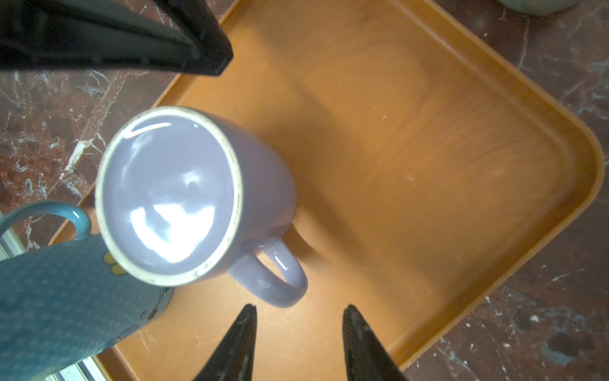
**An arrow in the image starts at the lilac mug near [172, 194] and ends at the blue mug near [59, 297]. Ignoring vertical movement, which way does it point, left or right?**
Left.

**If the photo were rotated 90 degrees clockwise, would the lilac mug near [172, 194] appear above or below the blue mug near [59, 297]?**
Below.

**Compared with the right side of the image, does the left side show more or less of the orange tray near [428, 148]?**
Less.

